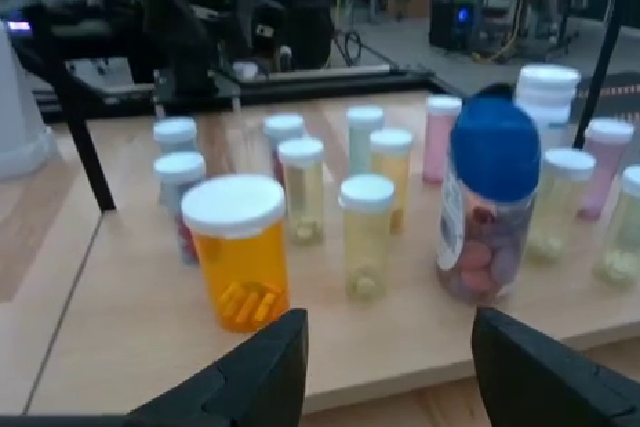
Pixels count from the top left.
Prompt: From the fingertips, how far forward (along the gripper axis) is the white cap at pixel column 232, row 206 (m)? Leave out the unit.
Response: 0.095

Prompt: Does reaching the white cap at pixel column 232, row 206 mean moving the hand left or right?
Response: left

